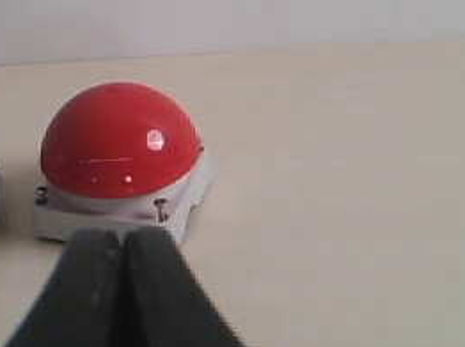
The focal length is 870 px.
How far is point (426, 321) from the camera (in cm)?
40.6
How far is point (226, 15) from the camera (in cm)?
69.0
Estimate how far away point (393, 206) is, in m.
0.489
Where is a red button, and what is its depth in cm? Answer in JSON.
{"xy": [121, 138], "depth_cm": 46.5}
